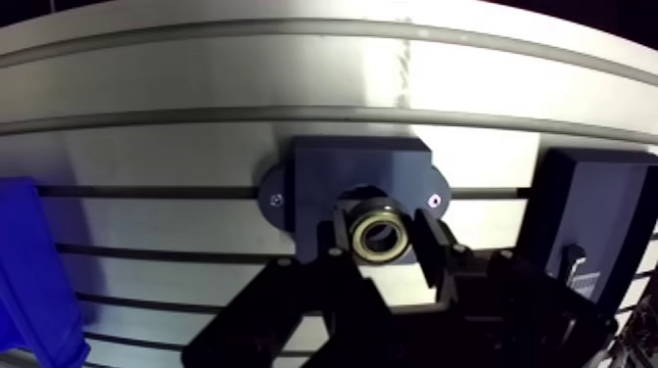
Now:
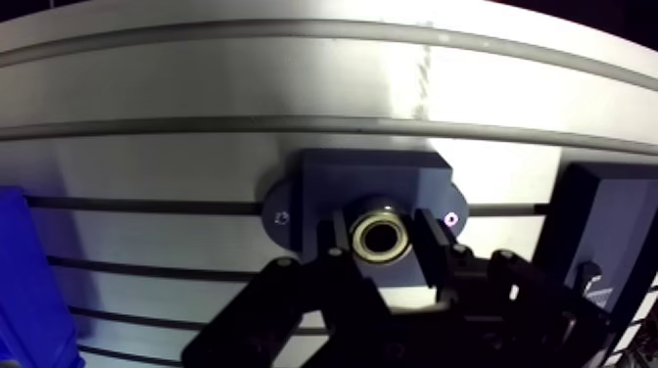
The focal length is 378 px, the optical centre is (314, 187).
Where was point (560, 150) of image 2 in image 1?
[539, 136]
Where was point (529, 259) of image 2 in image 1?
[514, 244]
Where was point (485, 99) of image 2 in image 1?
[463, 88]
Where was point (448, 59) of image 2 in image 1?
[427, 52]
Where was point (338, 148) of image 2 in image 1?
[327, 135]
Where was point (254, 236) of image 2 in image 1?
[251, 219]
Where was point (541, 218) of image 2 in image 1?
[524, 202]
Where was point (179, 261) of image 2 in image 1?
[182, 245]
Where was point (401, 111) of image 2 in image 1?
[385, 100]
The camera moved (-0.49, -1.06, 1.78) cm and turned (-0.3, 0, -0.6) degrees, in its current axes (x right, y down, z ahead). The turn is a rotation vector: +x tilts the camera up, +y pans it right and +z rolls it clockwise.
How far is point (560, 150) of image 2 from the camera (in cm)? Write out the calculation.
Same point in image 1: (539, 136)
Lens distortion: too large to triangulate
Estimated depth: about 20.1 cm
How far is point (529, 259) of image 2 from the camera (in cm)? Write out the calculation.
Same point in image 1: (514, 244)
Lens distortion: too large to triangulate
Estimated depth: about 23.5 cm
